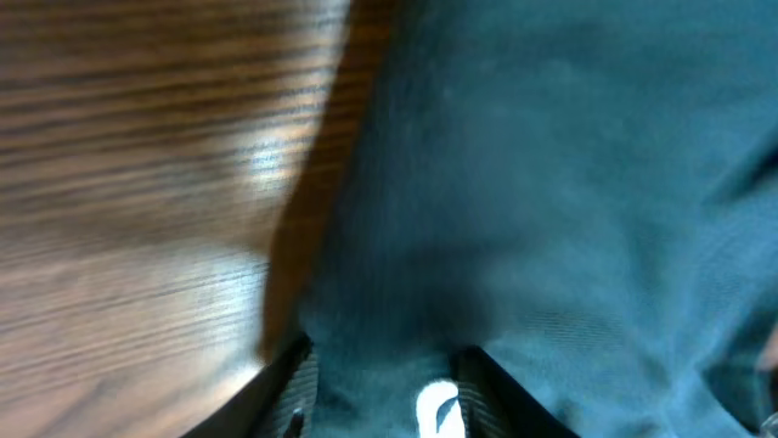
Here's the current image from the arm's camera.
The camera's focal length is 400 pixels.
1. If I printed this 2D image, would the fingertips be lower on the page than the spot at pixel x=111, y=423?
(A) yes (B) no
B
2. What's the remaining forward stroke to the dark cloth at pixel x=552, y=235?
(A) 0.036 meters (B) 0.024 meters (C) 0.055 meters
A
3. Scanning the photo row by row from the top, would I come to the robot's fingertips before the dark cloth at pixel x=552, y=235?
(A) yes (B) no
B
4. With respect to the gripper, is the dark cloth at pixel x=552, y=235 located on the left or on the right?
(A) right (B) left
A
